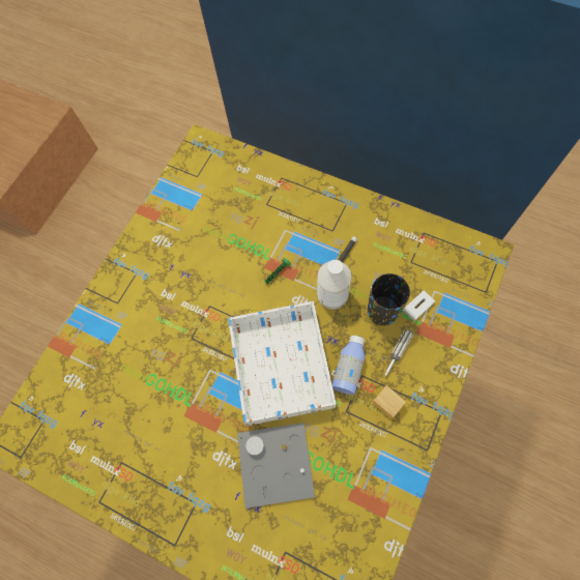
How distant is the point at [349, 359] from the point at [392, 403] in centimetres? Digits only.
12.1
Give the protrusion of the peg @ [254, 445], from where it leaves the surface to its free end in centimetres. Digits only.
1.9
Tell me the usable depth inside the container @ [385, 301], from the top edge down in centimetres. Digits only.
12.1
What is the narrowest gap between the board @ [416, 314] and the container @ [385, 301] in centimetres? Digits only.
0.9
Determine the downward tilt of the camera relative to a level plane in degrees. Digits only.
69
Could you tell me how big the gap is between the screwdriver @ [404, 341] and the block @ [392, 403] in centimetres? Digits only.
2.3
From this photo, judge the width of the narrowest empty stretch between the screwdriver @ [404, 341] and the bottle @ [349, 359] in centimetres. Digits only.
5.0
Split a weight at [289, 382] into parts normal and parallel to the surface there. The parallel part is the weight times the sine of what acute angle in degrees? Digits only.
0
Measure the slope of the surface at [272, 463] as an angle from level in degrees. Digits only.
0
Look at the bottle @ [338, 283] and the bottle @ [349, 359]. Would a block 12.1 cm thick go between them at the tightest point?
Nope
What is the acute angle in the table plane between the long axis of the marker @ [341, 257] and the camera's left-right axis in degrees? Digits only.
57
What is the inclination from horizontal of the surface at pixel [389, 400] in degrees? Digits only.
0
